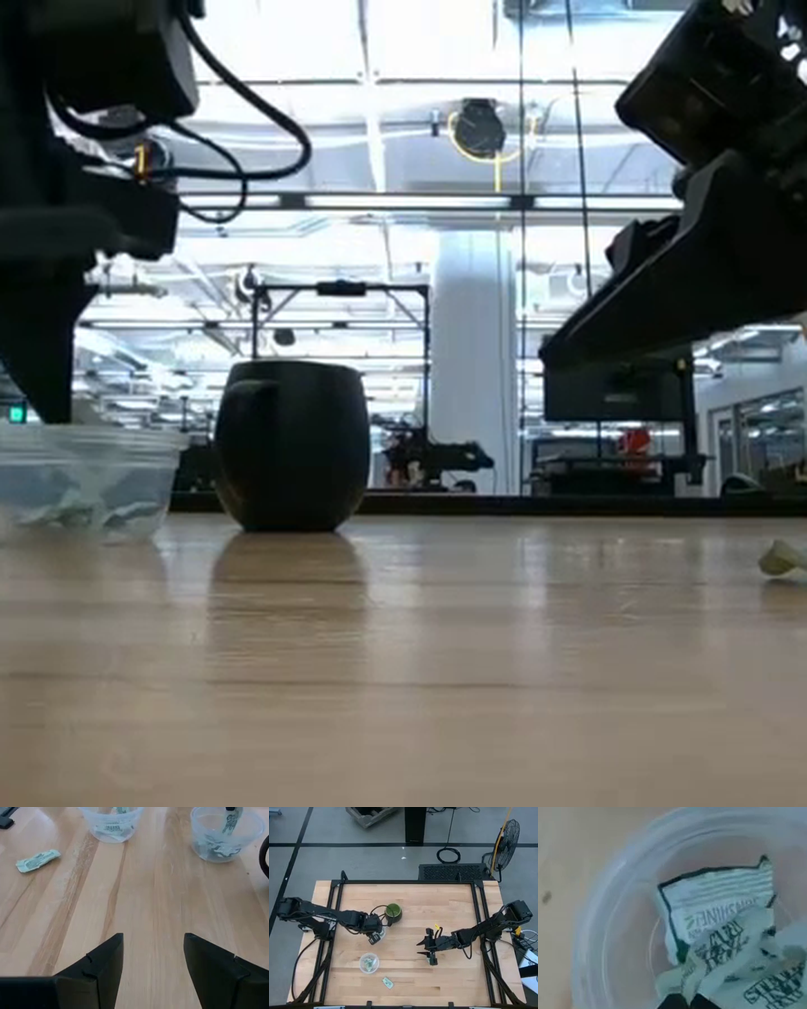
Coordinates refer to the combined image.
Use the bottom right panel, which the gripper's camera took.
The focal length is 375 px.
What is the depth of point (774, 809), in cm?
15.1
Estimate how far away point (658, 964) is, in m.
0.164
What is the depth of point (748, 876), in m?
0.142
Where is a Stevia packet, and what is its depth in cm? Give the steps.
Position in the image: (719, 919)
Endpoints: (665, 924), (771, 879)
Size in the image = √((771 − 665)² + (924 − 879)²) = 115 px
True size ≈ 4.4 cm
Distance from the camera = focal length × true size ÷ size in the image = 375 × 4.4 ÷ 115 = 14.3 cm
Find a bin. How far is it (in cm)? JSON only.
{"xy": [754, 948], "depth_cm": 13.9}
